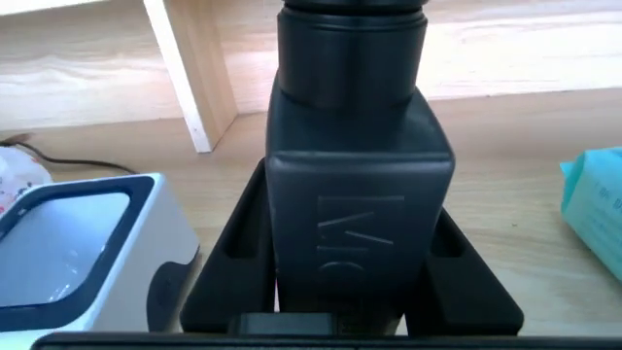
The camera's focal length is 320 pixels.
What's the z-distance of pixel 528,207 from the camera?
22.7 cm.
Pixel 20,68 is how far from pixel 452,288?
59.4 cm.
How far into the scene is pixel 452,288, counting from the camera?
7.3 cm.
